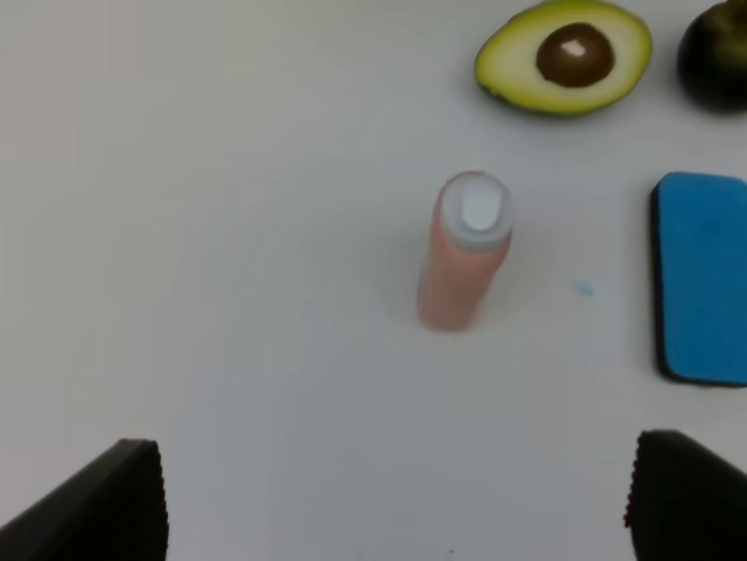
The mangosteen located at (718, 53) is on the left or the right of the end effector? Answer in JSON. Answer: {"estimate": "right"}
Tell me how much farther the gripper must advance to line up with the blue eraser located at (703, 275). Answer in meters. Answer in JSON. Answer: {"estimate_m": 0.242}
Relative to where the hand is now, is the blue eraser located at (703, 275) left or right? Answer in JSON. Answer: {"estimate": "right"}
